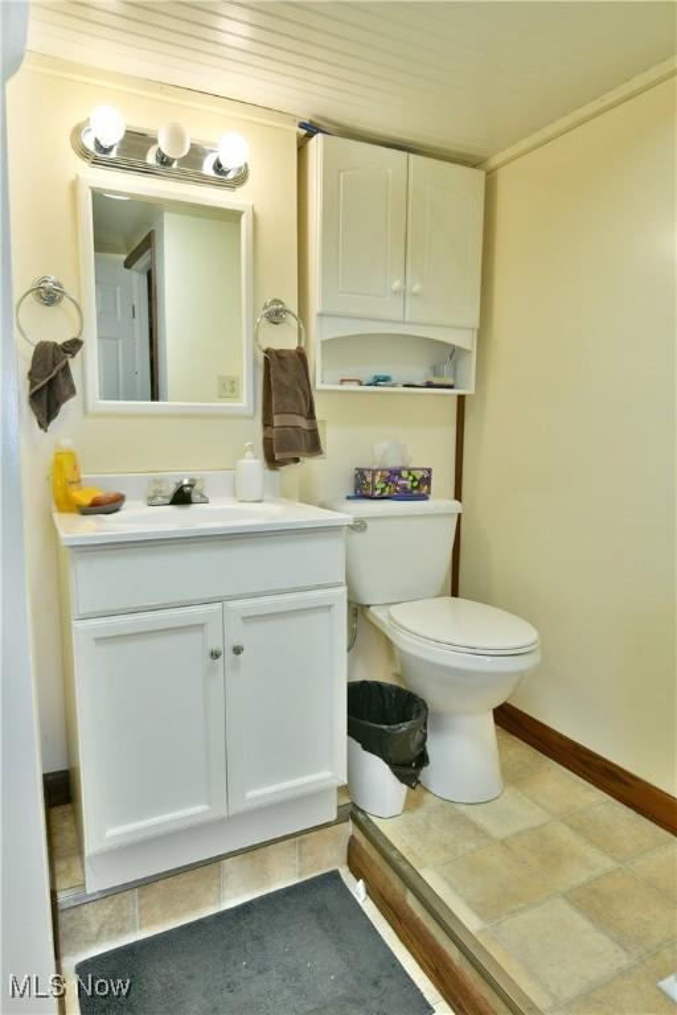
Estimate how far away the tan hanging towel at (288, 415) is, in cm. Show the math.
Endpoints: (276, 348), (294, 464)
True size: about 36.5 cm
Apparent size = sqrt((294 - 276)^2 + (464 - 348)^2) = 117 px
Focal length: about 620 px
Depth = focal length * true size / apparent size = 620 * 36.5 / 117 = 193.4 cm
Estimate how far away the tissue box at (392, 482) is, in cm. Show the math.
Endpoints: (353, 482), (431, 482)
True size: about 26.7 cm
Apparent size = 431 - 353 = 78 px
Depth = focal length * true size / apparent size = 620 * 26.7 / 78 = 212.2 cm
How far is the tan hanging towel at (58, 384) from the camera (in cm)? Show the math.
Endpoints: (57, 342), (45, 431)
True size: about 23.8 cm
Apparent size = sqrt((57 - 45)^2 + (431 - 342)^2) = 90 px
Depth = focal length * true size / apparent size = 620 * 23.8 / 90 = 164.0 cm
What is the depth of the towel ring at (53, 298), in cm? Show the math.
Endpoints: (35, 280), (35, 346)
True size: about 17.7 cm
Apparent size = 346 - 280 = 66 px
Depth = focal length * true size / apparent size = 620 * 17.7 / 66 = 166.3 cm
